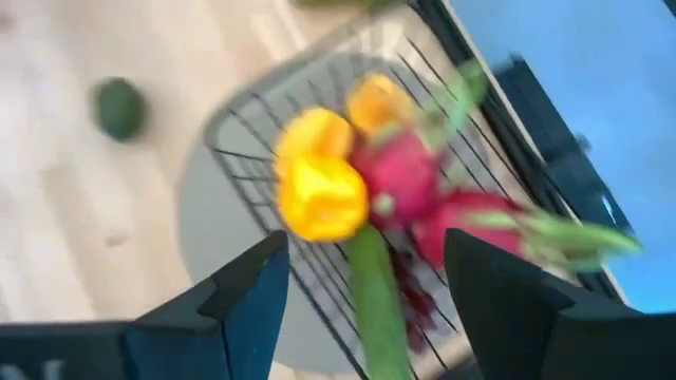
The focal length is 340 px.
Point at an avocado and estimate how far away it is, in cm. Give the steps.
Position in the image: (118, 98)
Edges: (119, 77), (119, 140)
Size in the image = 140 - 77 = 63 px
Physical size: about 7.5 cm
Distance = focal length * physical size / size in the image = 340 * 7.5 / 63 = 40.5 cm
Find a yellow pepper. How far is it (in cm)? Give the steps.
Position in the image: (322, 201)
Edges: (278, 198), (367, 198)
Size in the image = 367 - 278 = 89 px
Physical size: about 7.9 cm
Distance = focal length * physical size / size in the image = 340 * 7.9 / 89 = 30.2 cm
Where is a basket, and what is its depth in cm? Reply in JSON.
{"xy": [386, 43], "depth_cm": 42.1}
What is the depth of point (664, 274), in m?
0.370
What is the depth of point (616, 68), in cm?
47.3
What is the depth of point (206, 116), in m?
0.421
